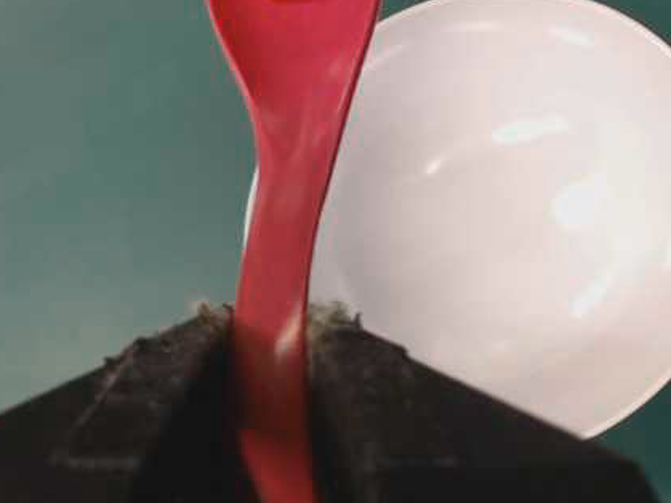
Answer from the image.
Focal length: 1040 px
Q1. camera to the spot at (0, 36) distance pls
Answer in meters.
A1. The depth is 0.498 m.

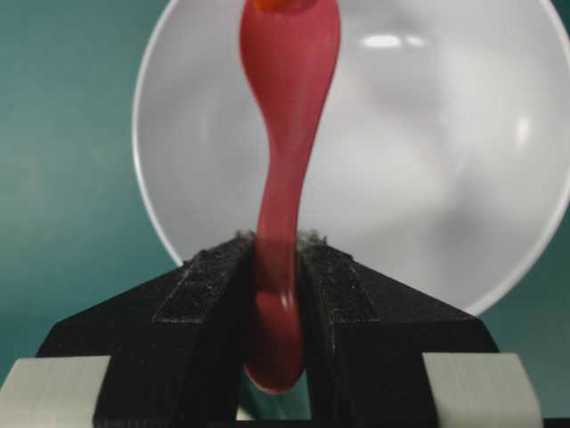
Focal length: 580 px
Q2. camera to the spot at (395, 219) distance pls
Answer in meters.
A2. The depth is 0.241 m.

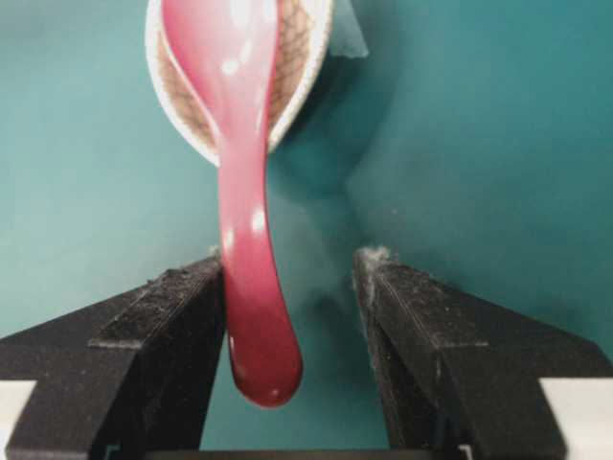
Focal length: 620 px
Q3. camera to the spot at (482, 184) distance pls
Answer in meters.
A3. The depth is 0.179 m.

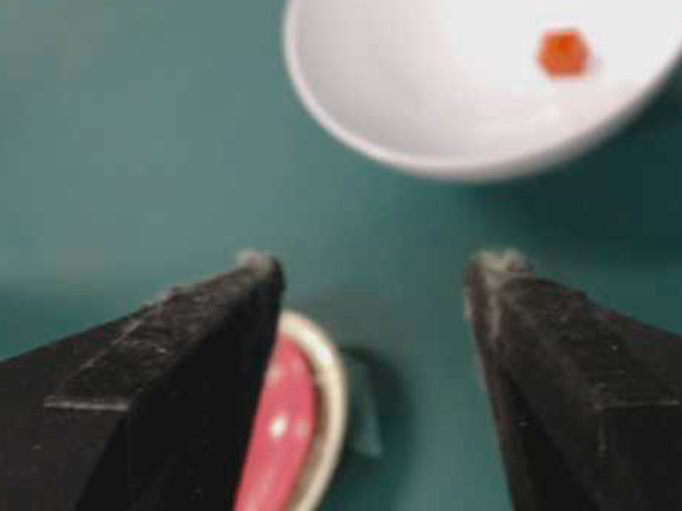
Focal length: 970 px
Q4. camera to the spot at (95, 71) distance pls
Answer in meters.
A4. The depth is 0.499 m.

